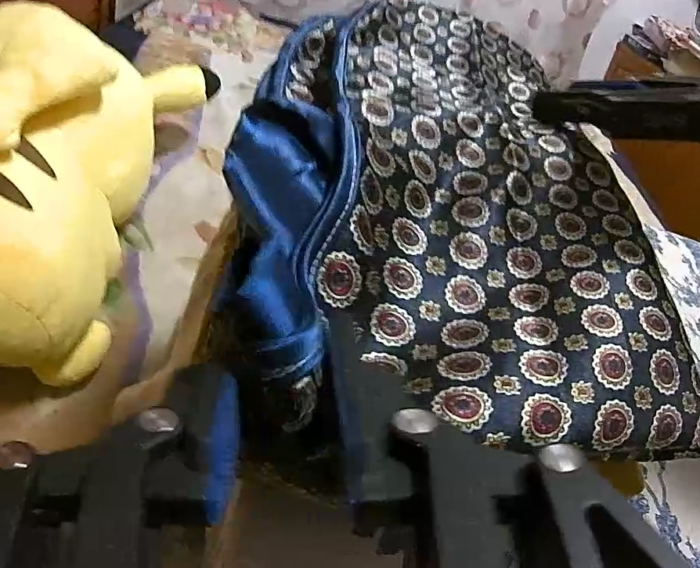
Find the depth of the patterned cloth at (x=496, y=281).
The patterned cloth at (x=496, y=281) sits about 171 mm away.

Let me know the depth of the yellow plush at (x=10, y=203).
I'd say 291 mm.

How far off is the spot at (x=339, y=338) from whoever took this picture?
Close to 108 mm.

How far from the spot at (x=644, y=412) is the spot at (x=339, y=338)?
It comes to 111 mm.

Could you estimate how far the spot at (x=644, y=412) is from the camera?
About 138 mm from the camera.

What distance is the spot at (x=680, y=12) from the camera at?
Depth: 1691 mm.

Given 90 mm, is the spot at (x=315, y=153) nearer the camera than that?
no

